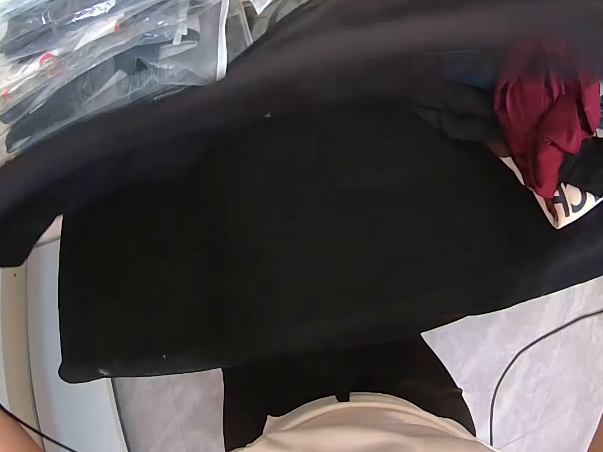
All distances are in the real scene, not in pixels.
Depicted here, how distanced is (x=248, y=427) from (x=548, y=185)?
0.58 m

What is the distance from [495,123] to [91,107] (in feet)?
1.90

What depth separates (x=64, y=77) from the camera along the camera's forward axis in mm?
332

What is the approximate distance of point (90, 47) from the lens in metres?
0.32

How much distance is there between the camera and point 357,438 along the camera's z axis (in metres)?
0.27

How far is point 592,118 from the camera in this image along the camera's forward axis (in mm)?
343

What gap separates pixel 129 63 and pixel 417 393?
62.6 centimetres

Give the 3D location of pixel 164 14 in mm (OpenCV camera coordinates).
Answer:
(-163, -238, 327)

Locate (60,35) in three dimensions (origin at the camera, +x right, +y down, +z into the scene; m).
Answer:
(-0.299, -0.222, 0.302)

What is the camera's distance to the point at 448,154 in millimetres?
472

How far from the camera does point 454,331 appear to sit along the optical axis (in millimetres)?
1066

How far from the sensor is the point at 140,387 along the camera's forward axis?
1057mm

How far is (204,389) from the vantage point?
106.8 centimetres

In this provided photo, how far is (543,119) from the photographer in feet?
1.24

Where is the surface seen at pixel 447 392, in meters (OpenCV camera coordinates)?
(0.251, 0.300, 0.533)
